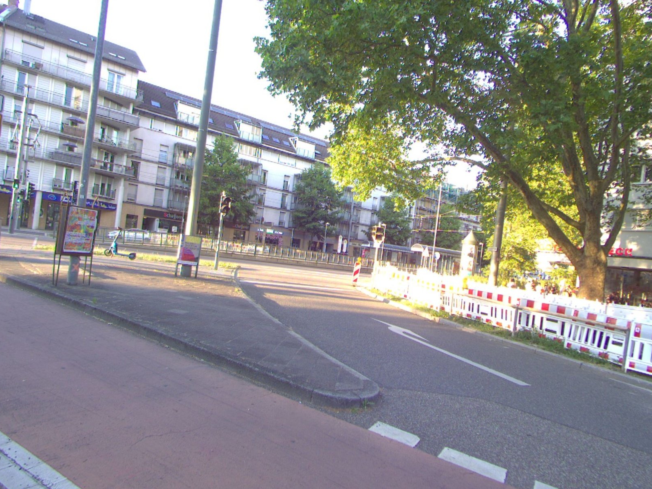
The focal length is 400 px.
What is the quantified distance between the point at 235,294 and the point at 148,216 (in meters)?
45.8

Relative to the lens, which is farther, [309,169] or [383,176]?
[309,169]

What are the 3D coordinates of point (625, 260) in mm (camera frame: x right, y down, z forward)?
(17171, 875, 22864)

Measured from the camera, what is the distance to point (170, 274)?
41.9 ft

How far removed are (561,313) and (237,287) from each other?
28.8ft

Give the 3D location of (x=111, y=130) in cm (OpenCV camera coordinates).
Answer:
(-2484, -1269, 4707)

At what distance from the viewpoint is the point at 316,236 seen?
61586 millimetres

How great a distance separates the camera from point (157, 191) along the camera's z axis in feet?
172

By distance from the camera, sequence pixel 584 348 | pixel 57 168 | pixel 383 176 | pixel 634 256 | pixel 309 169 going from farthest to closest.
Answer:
pixel 309 169 → pixel 57 168 → pixel 634 256 → pixel 383 176 → pixel 584 348

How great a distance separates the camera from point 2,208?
43363 mm

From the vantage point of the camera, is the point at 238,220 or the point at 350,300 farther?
the point at 238,220

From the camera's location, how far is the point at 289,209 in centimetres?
6343

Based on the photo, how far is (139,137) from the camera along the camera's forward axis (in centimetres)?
5075

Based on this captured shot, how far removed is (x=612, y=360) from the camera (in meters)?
8.14

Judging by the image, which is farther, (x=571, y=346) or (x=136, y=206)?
(x=136, y=206)

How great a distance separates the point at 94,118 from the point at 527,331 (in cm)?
1093

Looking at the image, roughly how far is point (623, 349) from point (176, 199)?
170 feet

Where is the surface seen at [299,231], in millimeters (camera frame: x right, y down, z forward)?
(-4138, -1995, 62985)

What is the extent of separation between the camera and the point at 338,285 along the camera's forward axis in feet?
66.0

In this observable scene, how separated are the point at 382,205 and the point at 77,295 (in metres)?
70.0

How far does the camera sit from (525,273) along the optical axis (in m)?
29.2

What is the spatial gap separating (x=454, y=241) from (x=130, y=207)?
5519 cm

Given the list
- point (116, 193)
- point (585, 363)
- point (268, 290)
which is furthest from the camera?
point (116, 193)
